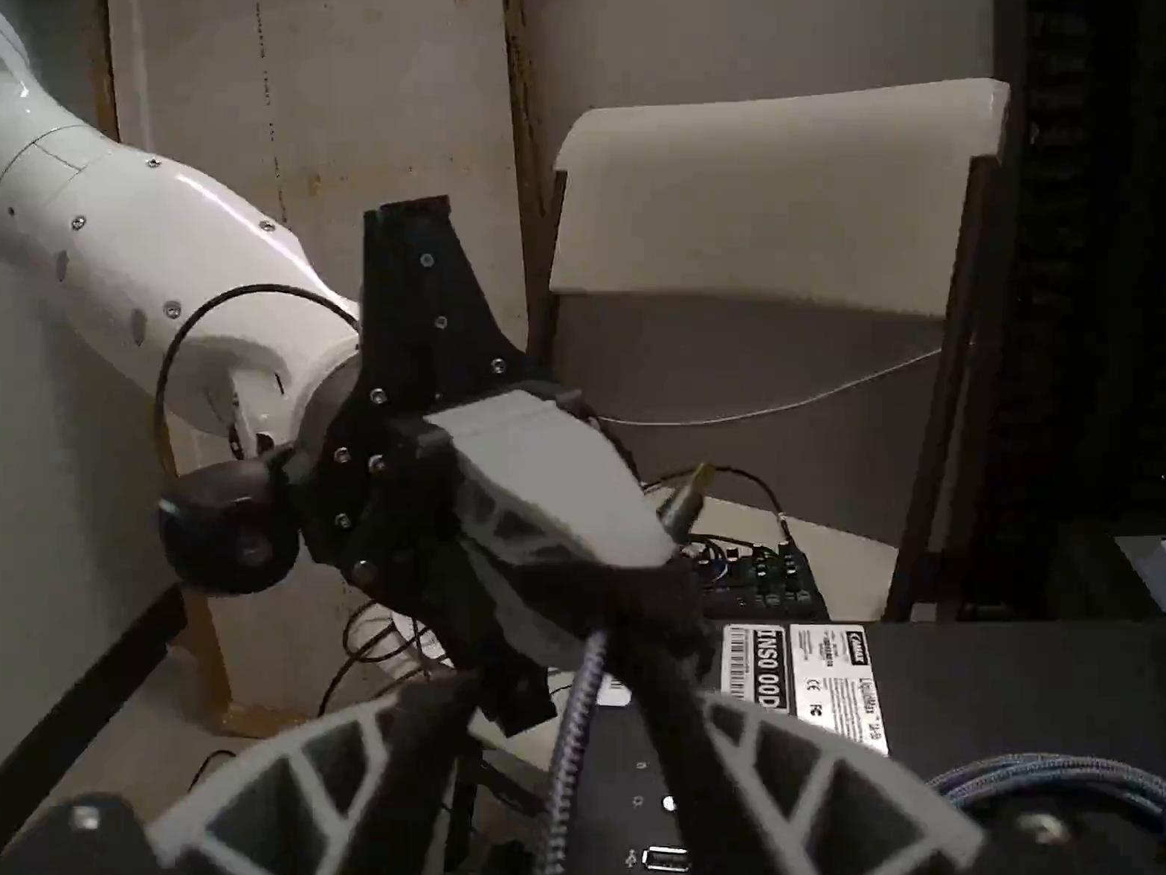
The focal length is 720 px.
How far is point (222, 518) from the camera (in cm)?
18.1
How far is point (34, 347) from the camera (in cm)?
109.8
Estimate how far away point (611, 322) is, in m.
1.09
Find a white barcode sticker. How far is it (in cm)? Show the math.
Location: (833, 681)
Endpoints: (792, 697), (875, 683)
Size in pixels = sqrt((875 - 792)^2 + (697 - 683)^2) = 84 px
True size ≈ 3.3 cm
Distance = focal length * true size / size in pixels = 720 * 3.3 / 84 = 28.3 cm
